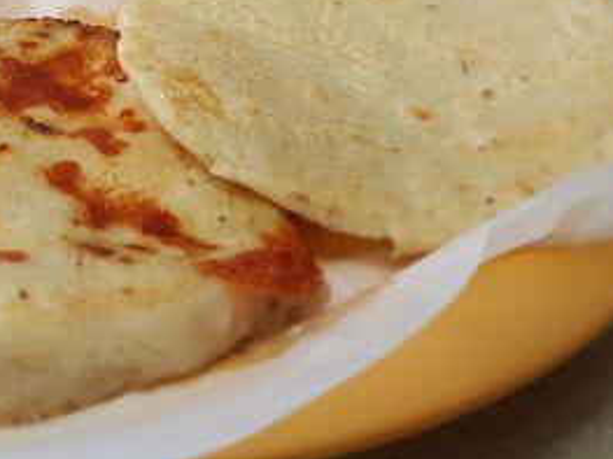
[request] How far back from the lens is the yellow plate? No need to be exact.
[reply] 318 mm
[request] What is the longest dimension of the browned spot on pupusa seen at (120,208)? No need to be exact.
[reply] 38 mm
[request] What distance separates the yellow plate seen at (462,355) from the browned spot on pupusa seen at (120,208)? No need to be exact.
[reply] 77 mm
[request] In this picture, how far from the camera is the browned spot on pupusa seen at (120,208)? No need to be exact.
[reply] 354 mm
